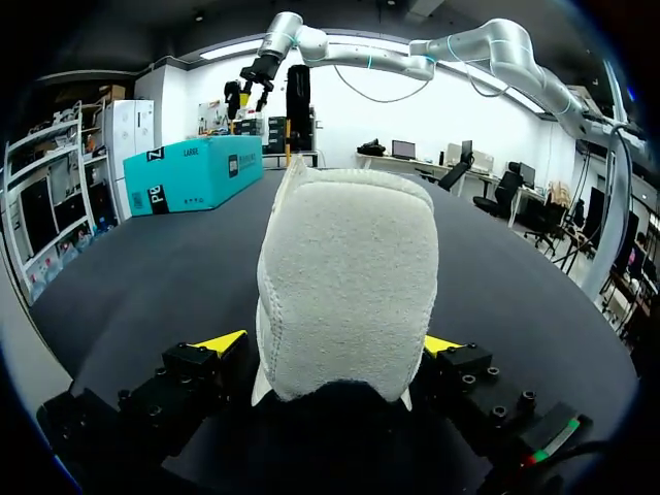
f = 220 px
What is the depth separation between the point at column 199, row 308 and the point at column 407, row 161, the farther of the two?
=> Roughly 2.32m
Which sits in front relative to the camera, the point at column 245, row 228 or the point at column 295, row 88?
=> The point at column 245, row 228
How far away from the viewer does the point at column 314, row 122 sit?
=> Roughly 2.46m
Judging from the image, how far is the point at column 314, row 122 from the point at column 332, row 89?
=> Roughly 0.66m
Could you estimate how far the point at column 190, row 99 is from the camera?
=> Roughly 2.41m
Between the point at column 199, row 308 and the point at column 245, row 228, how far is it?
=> Roughly 0.18m
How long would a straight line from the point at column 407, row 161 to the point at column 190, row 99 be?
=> Roughly 3.61m
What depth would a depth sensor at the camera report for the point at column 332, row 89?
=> Roughly 2.44m
